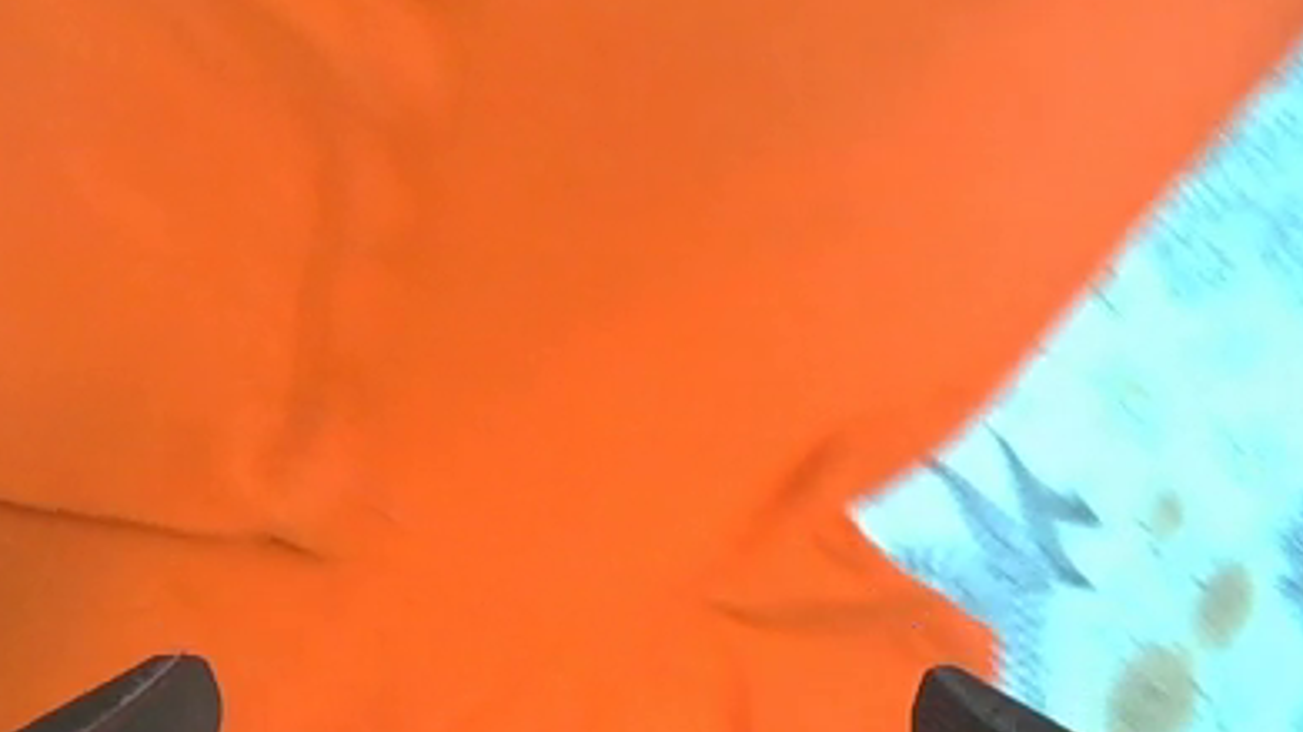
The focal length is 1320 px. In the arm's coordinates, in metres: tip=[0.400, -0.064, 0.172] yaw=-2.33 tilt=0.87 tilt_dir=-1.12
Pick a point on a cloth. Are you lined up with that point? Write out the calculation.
Cloth: at (225, 188)
Going straight down, the gripper lands at: (297, 563)
Gap right in the picture ≈ -0.015 m
Gap up in the picture ≈ 0.080 m
Picture right, in the arm's axes = (cos(yaw), sin(yaw)) = (cos(-2.33), sin(-2.33)) = (-0.688, -0.725)
Picture up, in the arm's axes = (-sin(yaw), cos(yaw)) = (0.725, -0.688)
Move = gap right × picture right + gap up × picture up = -0.015 × (-0.688, -0.725) + 0.080 × (0.725, -0.688) = (0.068, -0.044) m
Target = tip + move = (0.400, -0.064) + (0.068, -0.044) = (0.468, -0.108) m
Distance to move = √(0.068² + (-0.044)²) = 0.081 m
Lined up (within 0.02 m)? 0.081 ≥ 0.02, so no
